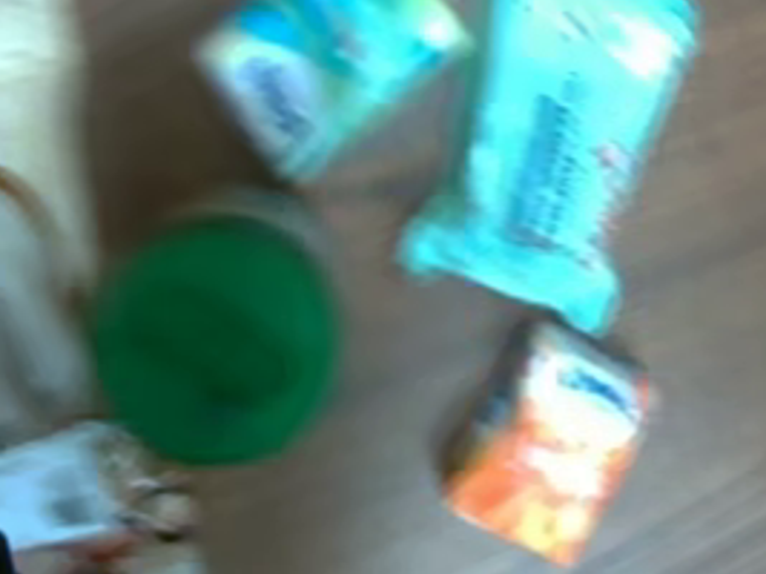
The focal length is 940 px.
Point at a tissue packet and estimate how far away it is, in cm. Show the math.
Pixel: (595, 24)
Edge pixels: (471, 96), (647, 150)
Apparent span = sqrt((647 - 471)^2 + (150 - 96)^2) = 184 px
True span ≈ 6.2 cm
Distance from the camera = focal length * true span / apparent span = 940 * 6.2 / 184 = 31.7 cm
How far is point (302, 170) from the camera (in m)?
0.296
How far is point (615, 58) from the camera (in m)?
0.304
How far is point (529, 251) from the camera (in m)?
0.301
